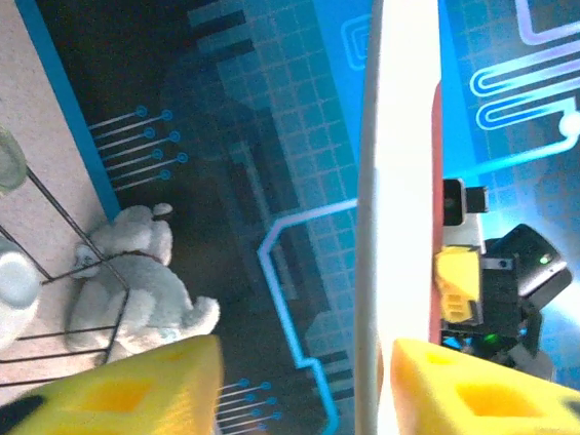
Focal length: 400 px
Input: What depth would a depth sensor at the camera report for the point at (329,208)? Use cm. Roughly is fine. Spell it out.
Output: Sixty-eight centimetres
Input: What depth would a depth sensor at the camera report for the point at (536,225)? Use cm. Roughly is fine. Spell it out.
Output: Sixty-seven centimetres
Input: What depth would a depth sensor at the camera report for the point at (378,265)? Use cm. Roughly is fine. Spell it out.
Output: Nine centimetres
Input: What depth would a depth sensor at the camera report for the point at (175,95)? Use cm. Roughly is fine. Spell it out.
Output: Sixty-five centimetres
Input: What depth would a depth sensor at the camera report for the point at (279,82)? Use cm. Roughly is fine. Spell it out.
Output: Sixty-three centimetres
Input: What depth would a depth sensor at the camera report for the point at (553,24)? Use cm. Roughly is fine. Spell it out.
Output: Fifty-eight centimetres
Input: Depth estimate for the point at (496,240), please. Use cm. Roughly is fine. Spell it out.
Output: Forty-one centimetres
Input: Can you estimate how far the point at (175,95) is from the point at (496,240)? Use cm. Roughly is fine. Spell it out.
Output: Fifty-two centimetres
